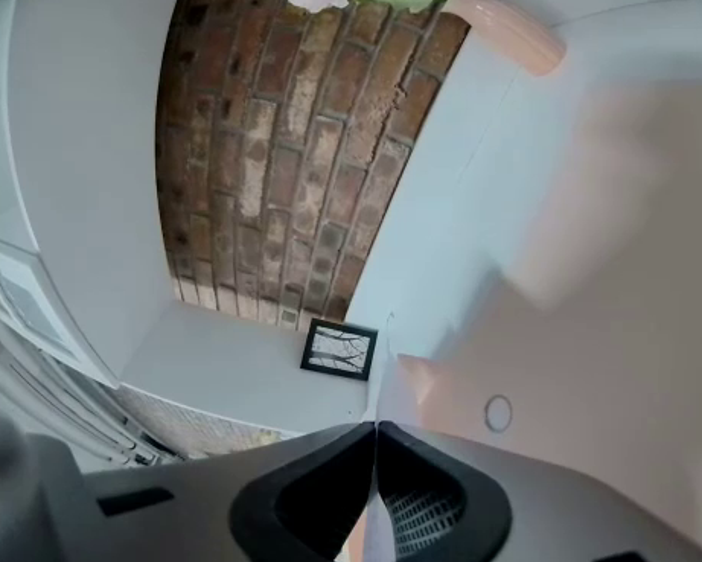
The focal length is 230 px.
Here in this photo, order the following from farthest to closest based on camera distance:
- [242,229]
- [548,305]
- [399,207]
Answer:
[242,229], [399,207], [548,305]

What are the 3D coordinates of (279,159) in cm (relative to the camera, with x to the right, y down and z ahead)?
(-13.2, -22.2, 39.8)

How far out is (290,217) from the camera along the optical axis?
18.21 inches

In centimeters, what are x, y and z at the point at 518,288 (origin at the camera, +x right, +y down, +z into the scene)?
(13.3, 0.3, 15.5)

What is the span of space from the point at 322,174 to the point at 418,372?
36.9 cm

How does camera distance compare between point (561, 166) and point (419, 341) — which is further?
point (419, 341)

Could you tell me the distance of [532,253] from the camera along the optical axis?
0.150 meters

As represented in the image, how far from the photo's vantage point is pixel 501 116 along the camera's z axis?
233mm

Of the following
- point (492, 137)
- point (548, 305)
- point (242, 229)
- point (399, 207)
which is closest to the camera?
point (548, 305)

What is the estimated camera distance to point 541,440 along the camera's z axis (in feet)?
0.296

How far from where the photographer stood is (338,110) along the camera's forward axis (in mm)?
345

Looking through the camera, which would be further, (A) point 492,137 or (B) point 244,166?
(B) point 244,166

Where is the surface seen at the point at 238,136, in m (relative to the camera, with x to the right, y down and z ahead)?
(-0.206, -0.264, 0.374)

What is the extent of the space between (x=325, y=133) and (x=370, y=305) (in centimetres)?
33.4

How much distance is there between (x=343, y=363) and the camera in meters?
0.485

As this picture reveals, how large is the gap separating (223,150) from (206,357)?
16.00 inches

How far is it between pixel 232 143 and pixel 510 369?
525 millimetres

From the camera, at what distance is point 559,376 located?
9.7 cm

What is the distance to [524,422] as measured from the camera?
10.7 centimetres

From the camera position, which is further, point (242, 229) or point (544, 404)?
point (242, 229)

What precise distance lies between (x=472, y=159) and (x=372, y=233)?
0.778ft

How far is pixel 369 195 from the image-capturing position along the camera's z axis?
1.396ft

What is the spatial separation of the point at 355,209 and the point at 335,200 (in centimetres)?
4.1
